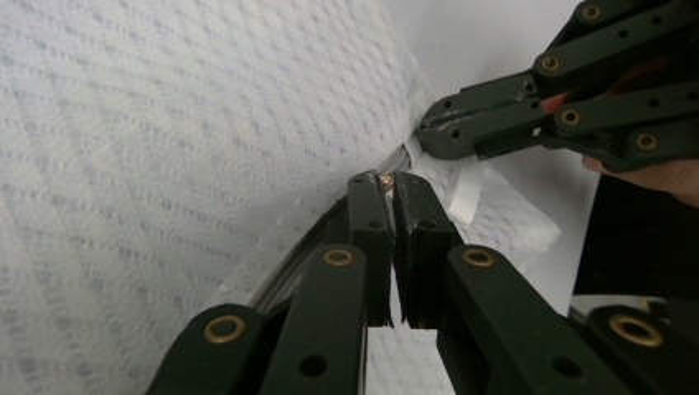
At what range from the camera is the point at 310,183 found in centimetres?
10.4

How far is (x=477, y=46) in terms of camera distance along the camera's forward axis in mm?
182

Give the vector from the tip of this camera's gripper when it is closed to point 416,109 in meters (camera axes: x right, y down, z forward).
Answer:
(0.016, -0.037, 0.030)

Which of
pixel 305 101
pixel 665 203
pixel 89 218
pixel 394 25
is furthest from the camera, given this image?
pixel 665 203

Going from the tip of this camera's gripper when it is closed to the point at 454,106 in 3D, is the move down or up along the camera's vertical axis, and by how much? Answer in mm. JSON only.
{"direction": "up", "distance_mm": 34}

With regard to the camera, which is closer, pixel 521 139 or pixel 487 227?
pixel 521 139

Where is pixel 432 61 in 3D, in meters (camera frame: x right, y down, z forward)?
(0.036, -0.060, 0.156)

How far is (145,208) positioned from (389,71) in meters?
0.097

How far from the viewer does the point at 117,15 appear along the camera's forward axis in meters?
0.081

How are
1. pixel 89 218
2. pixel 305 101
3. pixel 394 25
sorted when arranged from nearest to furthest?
pixel 89 218 → pixel 305 101 → pixel 394 25

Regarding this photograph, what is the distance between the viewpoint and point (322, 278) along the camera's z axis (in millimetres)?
65

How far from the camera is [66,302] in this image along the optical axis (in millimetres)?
69

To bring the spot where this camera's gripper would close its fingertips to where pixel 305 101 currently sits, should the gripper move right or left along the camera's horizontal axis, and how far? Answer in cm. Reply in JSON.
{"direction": "left", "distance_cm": 2.3}

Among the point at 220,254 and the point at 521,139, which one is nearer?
the point at 220,254

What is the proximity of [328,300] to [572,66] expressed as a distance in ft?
0.375

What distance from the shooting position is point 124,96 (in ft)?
0.262

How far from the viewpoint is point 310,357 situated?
0.050 m

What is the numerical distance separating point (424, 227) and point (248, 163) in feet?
0.163

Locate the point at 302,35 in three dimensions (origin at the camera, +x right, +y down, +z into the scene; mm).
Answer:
(-15, -52, 114)

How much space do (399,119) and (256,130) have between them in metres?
0.058

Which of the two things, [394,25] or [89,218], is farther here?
[394,25]

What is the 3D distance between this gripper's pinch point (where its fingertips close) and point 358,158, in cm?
1.6

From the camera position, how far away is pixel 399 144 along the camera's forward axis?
0.433 feet

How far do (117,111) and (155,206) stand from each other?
23mm

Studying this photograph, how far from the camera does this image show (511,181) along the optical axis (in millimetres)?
189

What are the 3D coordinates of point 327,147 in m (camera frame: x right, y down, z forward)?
(-0.007, -0.016, 0.113)

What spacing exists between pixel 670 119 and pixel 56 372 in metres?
0.168
